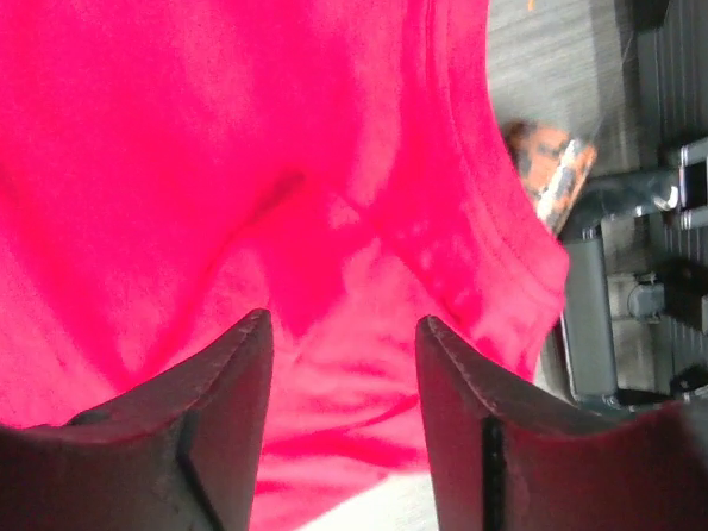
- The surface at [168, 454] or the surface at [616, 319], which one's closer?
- The surface at [168, 454]
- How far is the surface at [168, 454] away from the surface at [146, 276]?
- 0.149 m
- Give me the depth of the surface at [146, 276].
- 0.204 m
